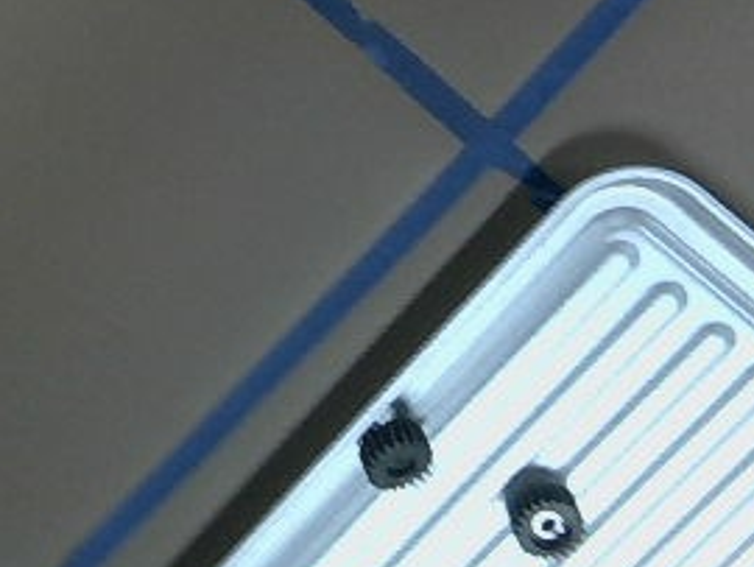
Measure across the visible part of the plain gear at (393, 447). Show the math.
Physical size ~ 2.2 cm
Opposite edges: (382, 421), (409, 485)
Size in the image = sqrt((409 - 382)**2 + (485 - 421)**2) = 69 px
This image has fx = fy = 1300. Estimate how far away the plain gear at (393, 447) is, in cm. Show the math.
Distance = focal length * physical size / size in the image = 1300 * 2.2 / 69 = 41.4 cm
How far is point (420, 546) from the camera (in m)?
0.419
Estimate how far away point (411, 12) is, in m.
0.383
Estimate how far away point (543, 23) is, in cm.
38.1
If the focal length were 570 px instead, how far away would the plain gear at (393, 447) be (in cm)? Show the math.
Distance = focal length * physical size / size in the image = 570 * 2.2 / 69 = 18.2 cm
